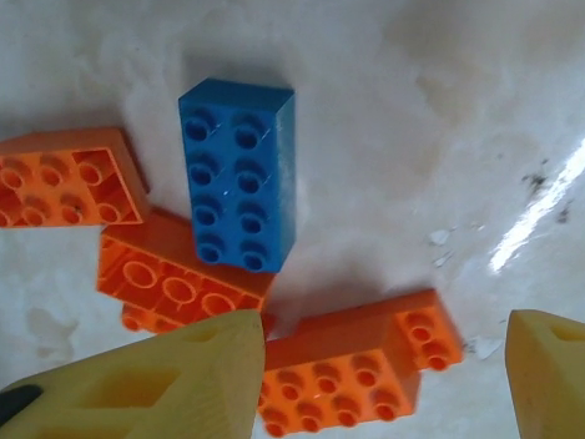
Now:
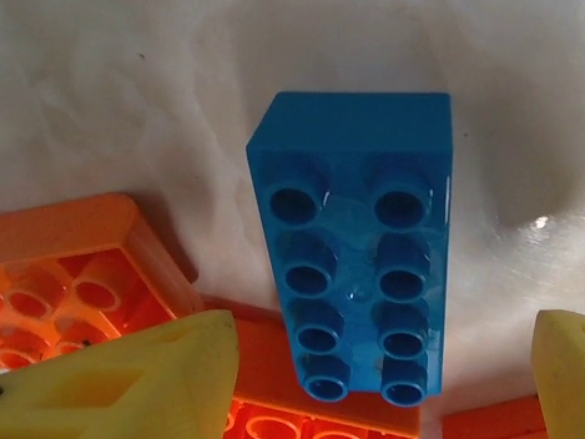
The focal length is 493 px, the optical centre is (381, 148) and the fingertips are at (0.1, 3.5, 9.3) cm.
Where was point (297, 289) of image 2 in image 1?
[195, 181]
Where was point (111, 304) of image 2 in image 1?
[96, 181]
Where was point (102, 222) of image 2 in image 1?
[100, 138]
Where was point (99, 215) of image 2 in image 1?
[98, 134]
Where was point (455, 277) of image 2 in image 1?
[304, 207]
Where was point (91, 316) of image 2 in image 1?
[83, 190]
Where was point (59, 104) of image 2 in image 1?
[88, 69]
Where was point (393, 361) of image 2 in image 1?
[247, 238]
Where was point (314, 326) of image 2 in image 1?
[204, 207]
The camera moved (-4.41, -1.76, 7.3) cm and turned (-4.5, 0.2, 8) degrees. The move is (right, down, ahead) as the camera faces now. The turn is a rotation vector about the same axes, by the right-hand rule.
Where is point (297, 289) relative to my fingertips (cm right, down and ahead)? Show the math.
Match in image 1: (195, 181)
Lens distortion: small
Corrected for the turn = (195, 181) rotated by (4.5, -0.2, -8) degrees = (198, 168)
Shift in y = 168 - 289 = -121 px
Pixels from centre = 168 - 148 = 20 px
Depth = (focal length * move down - pixels from centre * move ahead) / shift = (493 * (-1.76) - 20 * 7.3) / (-121) = (-867.68 - 146) / (-121) = -1013.68 / (-121) = 8.4 cm
Right of the camera = (x - centre x) * depth / focal length = (297 - 381) * 8.4 / 493 = -1.4 cm
Down from the camera = (y - centre y) * depth / focal length = (289 - 148) * 8.4 / 493 = 2.4 cm
Offset = (right, down, depth) - fingertips = (-1.4, 2.4, 8.4) - (0.1, 3.5, 9.3) = (-1.5, -1.1, -0.9) cm
Would the fingertips close on that exact spot? maybe
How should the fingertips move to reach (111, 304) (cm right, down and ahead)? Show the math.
Match in image 1: (96, 181)
Lens distortion: small
Corrected for the turn = (96, 181) rotated by (4.5, -0.2, -8) degrees = (100, 182)
Shift in y = 182 - 304 = -122 px
Pixels from centre = 182 - 148 = 34 px
Depth = (focal length * move down - pixels from centre * move ahead) / shift = (493 * (-1.76) - 34 * 7.3) / (-122) = (-867.68 - 248.2) / (-122) = -1115.88 / (-122) = 9.1 cm
Right of the camera = (x - centre x) * depth / focal length = (111 - 381) * 9.1 / 493 = -5.0 cm
Down from the camera = (y - centre y) * depth / focal length = (304 - 148) * 9.1 / 493 = 2.9 cm
Offset = (right, down, depth) - fingertips = (-5.0, 2.9, 9.1) - (0.1, 3.5, 9.3) = (-5.1, -0.6, -0.2) cm
Would the fingertips close on that exact spot? no
